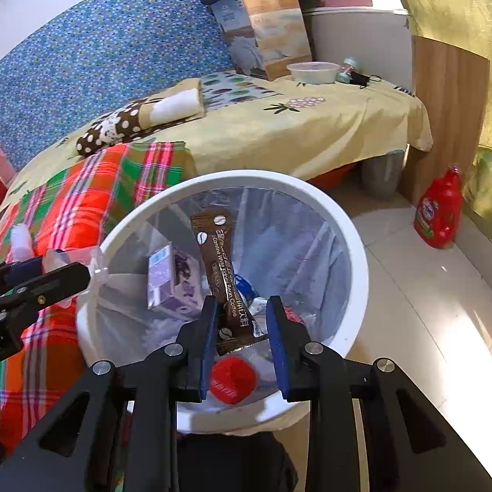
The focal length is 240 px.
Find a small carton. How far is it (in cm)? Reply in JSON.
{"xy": [175, 291], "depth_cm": 21.4}
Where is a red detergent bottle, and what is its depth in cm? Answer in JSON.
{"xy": [438, 212], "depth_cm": 58.4}
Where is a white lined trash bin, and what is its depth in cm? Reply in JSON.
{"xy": [298, 247], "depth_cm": 24.4}
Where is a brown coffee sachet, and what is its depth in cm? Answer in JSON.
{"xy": [211, 224], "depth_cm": 14.3}
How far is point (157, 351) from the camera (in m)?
0.076
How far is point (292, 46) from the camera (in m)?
0.833
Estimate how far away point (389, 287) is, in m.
0.629
